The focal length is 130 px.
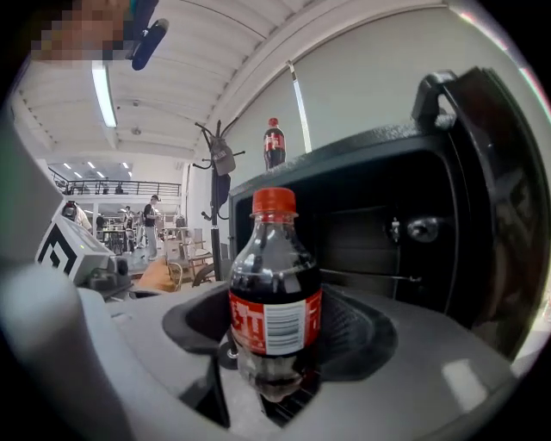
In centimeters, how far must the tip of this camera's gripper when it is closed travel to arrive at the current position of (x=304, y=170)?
12.8

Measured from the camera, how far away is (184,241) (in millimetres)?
2679

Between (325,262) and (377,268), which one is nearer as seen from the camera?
(377,268)

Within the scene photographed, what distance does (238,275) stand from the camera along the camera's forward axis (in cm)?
6.8

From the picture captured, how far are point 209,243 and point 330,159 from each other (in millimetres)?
2264

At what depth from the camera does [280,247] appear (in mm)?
72

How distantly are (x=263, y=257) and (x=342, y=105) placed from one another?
97.9 cm

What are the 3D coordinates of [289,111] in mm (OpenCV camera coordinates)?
(110, -900, 908)

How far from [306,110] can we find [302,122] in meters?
0.10

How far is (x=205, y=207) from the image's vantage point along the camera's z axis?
6.679 ft

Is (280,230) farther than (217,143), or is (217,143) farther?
(217,143)

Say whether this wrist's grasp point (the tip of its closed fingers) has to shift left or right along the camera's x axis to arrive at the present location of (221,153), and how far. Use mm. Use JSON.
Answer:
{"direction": "left", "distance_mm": 304}

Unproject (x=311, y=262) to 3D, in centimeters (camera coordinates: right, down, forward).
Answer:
(2.1, 2.6, 7.5)

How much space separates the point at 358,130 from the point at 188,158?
3512 millimetres

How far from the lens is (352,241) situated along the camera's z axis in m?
0.38

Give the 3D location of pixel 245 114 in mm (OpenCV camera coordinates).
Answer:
(-422, -1436, 1478)

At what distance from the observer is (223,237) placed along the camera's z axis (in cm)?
184.2

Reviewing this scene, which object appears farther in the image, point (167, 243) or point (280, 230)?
point (167, 243)

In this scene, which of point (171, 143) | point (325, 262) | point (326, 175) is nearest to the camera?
point (326, 175)

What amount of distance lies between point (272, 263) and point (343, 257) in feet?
1.37

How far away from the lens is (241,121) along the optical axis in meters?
1.55

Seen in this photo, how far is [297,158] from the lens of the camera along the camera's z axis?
0.525 feet

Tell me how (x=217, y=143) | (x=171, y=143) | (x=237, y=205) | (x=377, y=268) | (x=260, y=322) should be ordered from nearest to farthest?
1. (x=260, y=322)
2. (x=237, y=205)
3. (x=377, y=268)
4. (x=217, y=143)
5. (x=171, y=143)

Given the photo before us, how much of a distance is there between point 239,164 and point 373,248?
5.186 ft

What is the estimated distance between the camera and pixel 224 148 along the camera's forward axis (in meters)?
0.67

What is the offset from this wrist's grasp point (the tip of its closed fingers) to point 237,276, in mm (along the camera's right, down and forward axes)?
(-15, -21, -39)

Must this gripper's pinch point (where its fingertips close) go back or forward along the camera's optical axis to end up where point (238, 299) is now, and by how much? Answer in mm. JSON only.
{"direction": "back", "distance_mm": 44}
